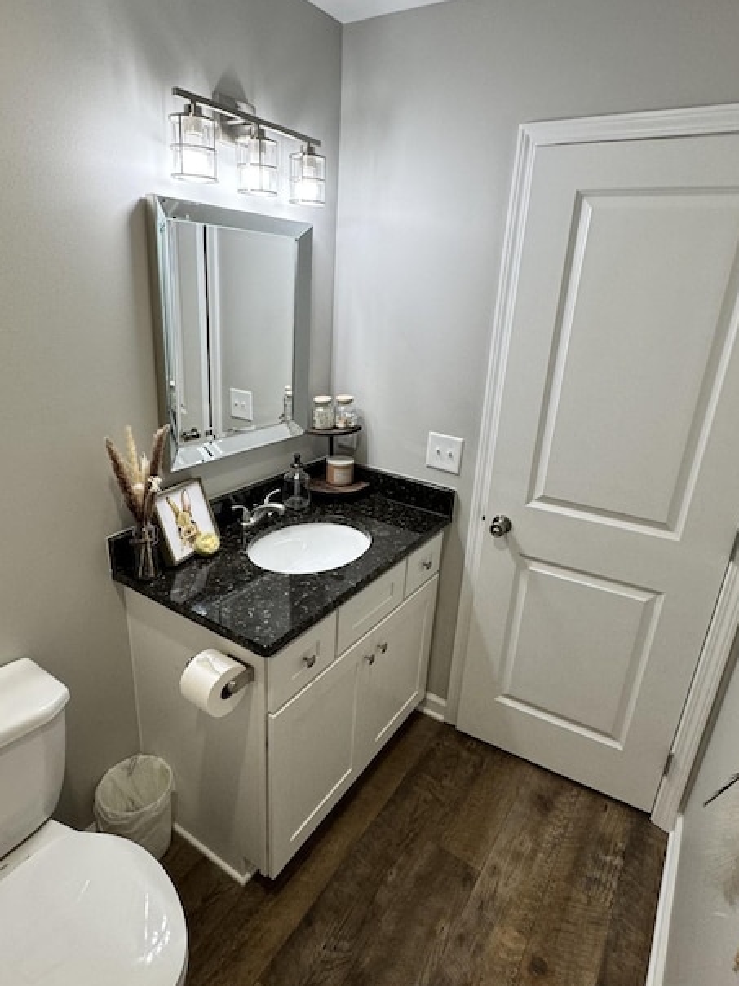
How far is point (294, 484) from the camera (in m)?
1.947
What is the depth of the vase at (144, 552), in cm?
148.1
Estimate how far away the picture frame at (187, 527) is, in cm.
158.1
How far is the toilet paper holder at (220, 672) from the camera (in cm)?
129.0
